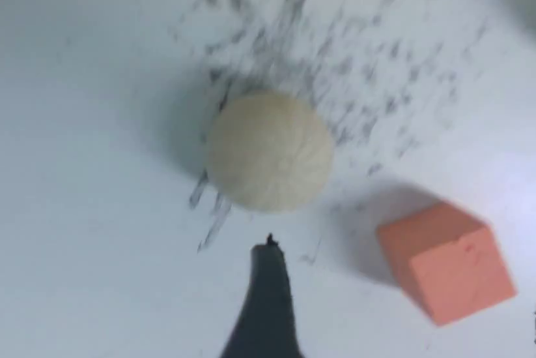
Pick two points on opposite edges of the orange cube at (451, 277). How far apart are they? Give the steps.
Real size ~ 5.0 cm
Endpoints: (425, 210), (467, 316)
Apparent size = sqrt((467 - 425)**2 + (316 - 210)**2) = 114 px
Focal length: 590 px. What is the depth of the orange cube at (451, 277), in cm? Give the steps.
Distance from the camera = focal length * real size / apparent size = 590 * 5.0 / 114 = 25.9 cm
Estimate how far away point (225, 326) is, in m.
0.285
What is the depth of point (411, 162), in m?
0.276
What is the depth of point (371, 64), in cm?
27.0
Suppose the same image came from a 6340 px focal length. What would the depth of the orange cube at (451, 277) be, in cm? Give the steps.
Distance from the camera = focal length * real size / apparent size = 6340 * 5.0 / 114 = 278.1 cm
